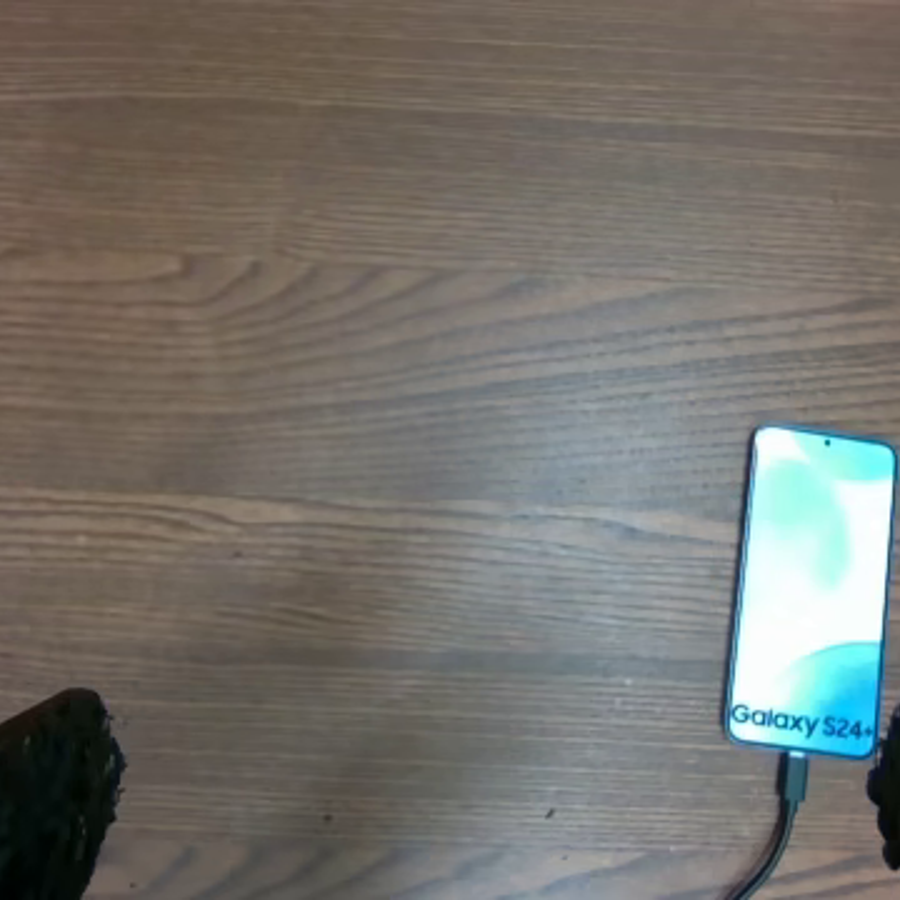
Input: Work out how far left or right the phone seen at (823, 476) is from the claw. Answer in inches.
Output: right: 6.2
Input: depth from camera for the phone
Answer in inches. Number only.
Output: 16.2
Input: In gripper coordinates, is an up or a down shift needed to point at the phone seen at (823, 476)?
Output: down
